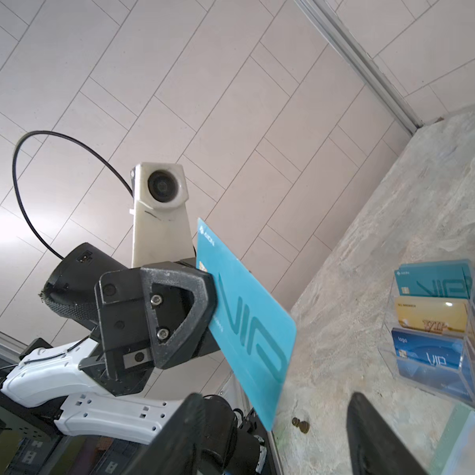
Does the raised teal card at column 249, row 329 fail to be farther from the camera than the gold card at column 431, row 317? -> yes
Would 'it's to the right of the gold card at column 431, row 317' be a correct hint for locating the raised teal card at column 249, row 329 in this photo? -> no
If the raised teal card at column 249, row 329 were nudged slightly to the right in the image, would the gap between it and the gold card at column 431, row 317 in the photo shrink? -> yes
